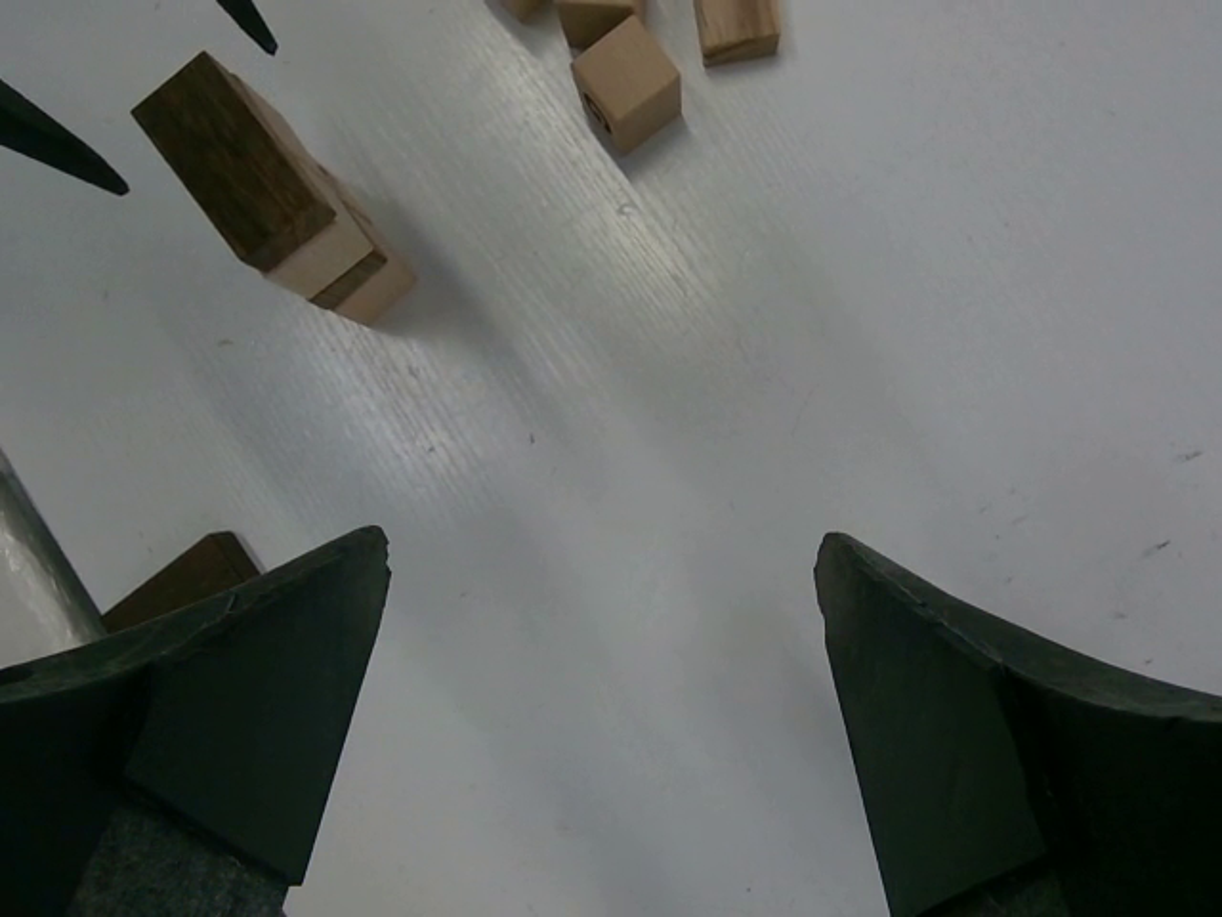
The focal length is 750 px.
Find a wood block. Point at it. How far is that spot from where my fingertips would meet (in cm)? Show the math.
Where the fingertips would meet: pixel (599, 547), depth ≈ 14.9 cm
Wood block: pixel (625, 77), depth ≈ 27.1 cm
Forward = object depth - fingertip depth = 27.1 - 14.9 = 12.2 cm
Right of the fingertips ≈ 0.5 cm
Down from the fingertips ≈ -15.5 cm
Distance = √(forward² + right² + down²) = √(12.2² + 0.5² + (-15.5)²) = 19.7 cm
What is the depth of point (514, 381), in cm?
30.2
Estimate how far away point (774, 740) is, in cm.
29.0
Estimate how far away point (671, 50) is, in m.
0.300
